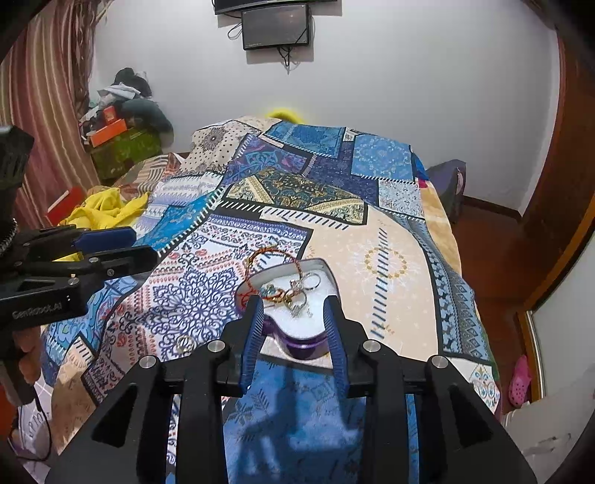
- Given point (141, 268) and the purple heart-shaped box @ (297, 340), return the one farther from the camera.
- the purple heart-shaped box @ (297, 340)
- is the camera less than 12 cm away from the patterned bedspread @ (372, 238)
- no
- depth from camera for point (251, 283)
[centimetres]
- 22 cm
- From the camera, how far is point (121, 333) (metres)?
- 0.18 m
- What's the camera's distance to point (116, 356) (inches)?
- 6 in
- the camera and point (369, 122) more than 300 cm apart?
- no
